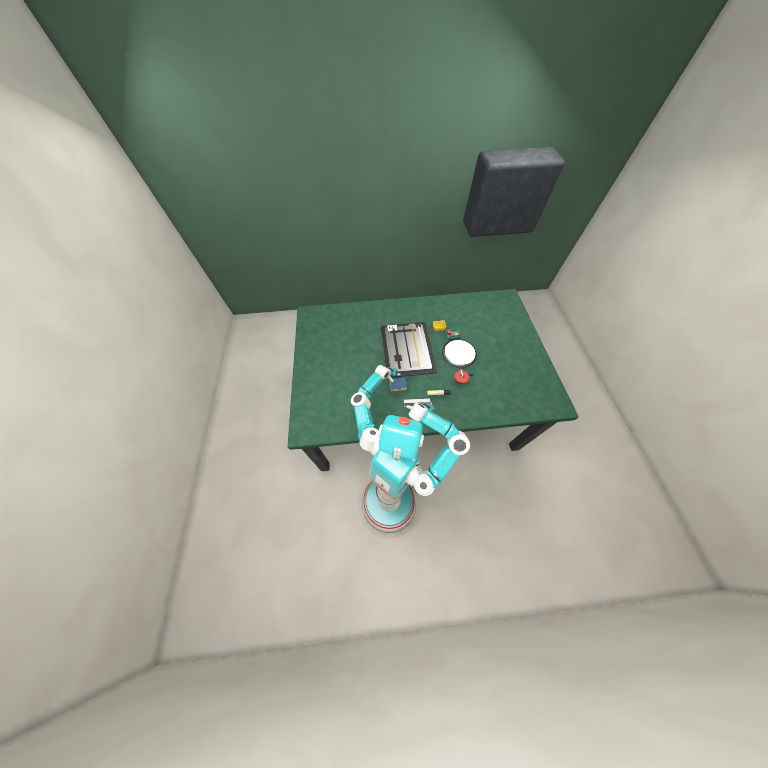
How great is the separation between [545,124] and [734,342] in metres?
1.832

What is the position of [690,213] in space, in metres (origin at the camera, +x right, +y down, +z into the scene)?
(1.973, -1.097, 1.790)

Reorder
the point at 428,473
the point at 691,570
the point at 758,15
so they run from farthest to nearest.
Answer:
the point at 691,570 → the point at 758,15 → the point at 428,473

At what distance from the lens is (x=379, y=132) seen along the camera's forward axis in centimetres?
185.8

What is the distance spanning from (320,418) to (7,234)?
153.5 cm

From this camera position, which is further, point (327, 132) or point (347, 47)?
point (327, 132)

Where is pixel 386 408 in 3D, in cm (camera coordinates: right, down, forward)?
(1.5, 14.7, 167.0)

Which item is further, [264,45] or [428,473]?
[264,45]

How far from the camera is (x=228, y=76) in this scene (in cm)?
157.6

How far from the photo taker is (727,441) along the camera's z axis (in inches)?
67.41

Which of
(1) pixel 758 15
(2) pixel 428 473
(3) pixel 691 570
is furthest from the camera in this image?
(3) pixel 691 570

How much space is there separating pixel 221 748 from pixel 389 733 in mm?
510

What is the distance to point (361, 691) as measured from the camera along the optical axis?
1.071 m

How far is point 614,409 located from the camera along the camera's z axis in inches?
97.10

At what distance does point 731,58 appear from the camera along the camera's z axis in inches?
60.41

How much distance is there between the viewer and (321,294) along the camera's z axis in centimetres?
297.1

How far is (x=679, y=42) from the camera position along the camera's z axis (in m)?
1.644

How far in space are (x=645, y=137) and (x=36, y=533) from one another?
4219 millimetres

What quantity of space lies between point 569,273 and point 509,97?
171.6cm

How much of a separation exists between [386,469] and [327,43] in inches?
88.63

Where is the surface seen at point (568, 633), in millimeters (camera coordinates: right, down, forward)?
(924, 1250, 1393)

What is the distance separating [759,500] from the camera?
1.592m

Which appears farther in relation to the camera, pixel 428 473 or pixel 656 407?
pixel 656 407
